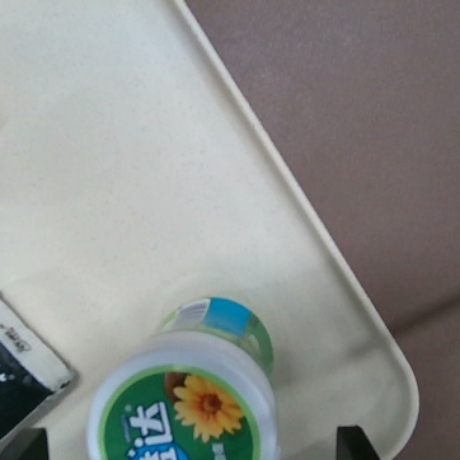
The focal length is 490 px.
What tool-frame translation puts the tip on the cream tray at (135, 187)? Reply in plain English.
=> In gripper coordinates, the offset from the fingertips to the cream tray at (135, 187) is 31 mm left, 78 mm up and 67 mm forward.
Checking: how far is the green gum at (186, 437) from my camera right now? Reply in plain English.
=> The green gum at (186, 437) appears at a camera distance of 135 mm.
